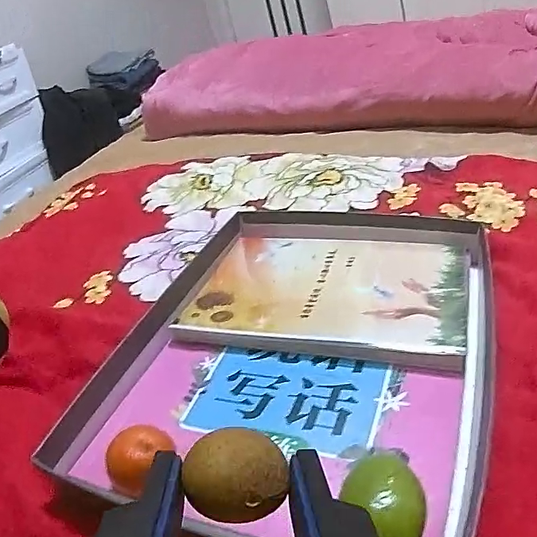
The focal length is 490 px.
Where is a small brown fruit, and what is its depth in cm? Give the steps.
Position in the image: (233, 469)
Edge pixels: (182, 475), (288, 475)
Span in pixels = 288 - 182 = 106 px
Physical span ≈ 2.5 cm
Depth = focal length · physical span / span in pixels = 490 · 2.5 / 106 = 11.6 cm
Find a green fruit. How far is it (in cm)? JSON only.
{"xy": [379, 484], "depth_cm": 18.8}
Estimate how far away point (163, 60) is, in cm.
259.9
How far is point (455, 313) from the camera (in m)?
0.305
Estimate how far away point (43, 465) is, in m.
0.244
